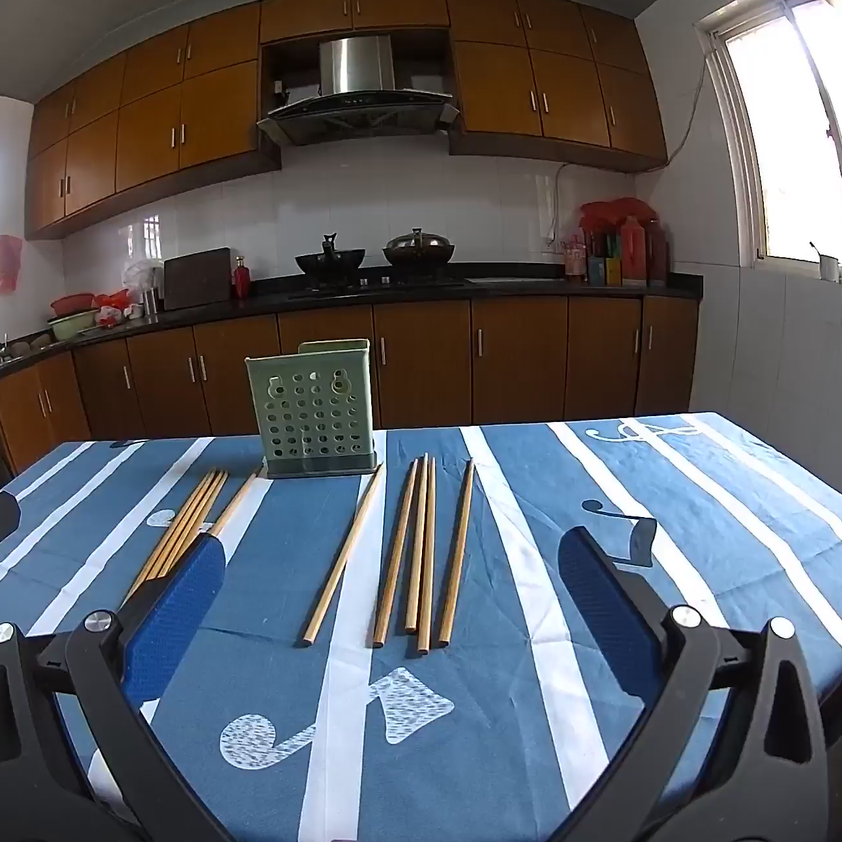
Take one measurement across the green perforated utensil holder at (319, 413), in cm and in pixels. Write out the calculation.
True size ≈ 12.8 cm
Opposite edges: (255, 414), (371, 406)
Size in the image = √((371 - 255)² + (414 - 406)²) = 116 px
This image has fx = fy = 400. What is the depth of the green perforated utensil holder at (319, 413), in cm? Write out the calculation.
Depth = focal length · true size / size in the image = 400 · 12.8 / 116 = 44.1 cm
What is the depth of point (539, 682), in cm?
19.0
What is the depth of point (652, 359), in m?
1.53
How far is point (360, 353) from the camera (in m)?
0.40
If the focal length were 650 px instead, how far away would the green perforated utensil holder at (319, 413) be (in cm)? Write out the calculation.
Depth = focal length · true size / size in the image = 650 · 12.8 / 116 = 71.7 cm
